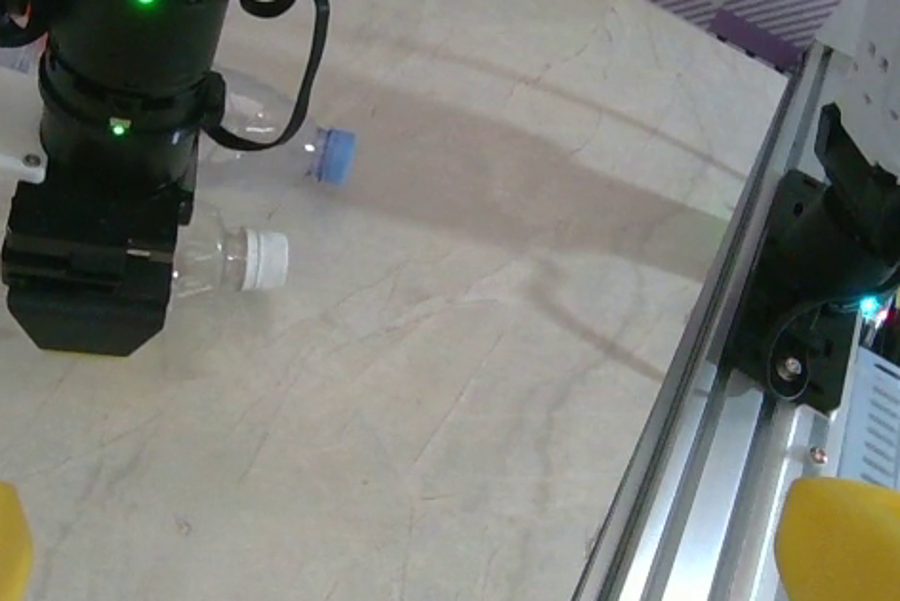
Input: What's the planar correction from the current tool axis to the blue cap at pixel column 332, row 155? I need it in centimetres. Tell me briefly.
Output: It's 3.5 centimetres to the left and 7.2 centimetres down.
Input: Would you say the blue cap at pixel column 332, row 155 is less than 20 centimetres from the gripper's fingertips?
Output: no
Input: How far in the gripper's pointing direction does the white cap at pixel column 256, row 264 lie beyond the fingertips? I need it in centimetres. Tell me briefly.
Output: Roughly 26.7 centimetres ahead of the tips.
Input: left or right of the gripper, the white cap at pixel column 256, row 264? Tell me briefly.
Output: Left, I think.
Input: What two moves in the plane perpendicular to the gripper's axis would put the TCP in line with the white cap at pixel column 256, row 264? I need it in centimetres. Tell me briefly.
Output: Go 7.0 centimetres to the left and 10.6 centimetres down.
